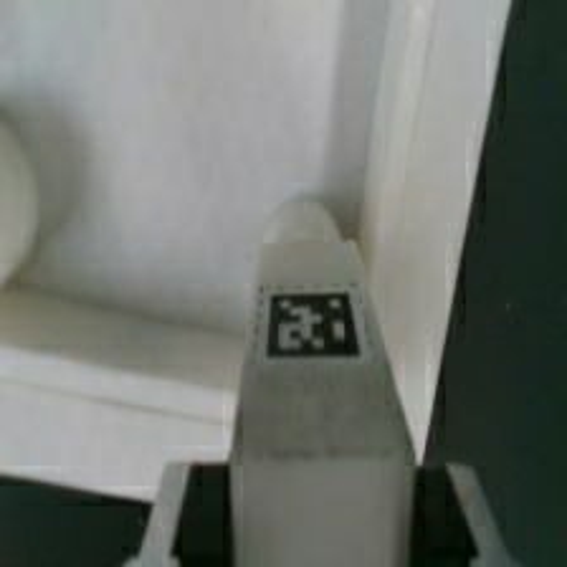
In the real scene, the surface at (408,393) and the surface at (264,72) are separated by 3.2 in, point to point.
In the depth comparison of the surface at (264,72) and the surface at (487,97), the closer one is the surface at (487,97).
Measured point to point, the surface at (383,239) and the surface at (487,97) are 1.5 in apart.
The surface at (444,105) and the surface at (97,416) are 5.0 in apart.
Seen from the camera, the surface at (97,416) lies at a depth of 5.5 in.
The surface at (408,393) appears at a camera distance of 5.5 in.
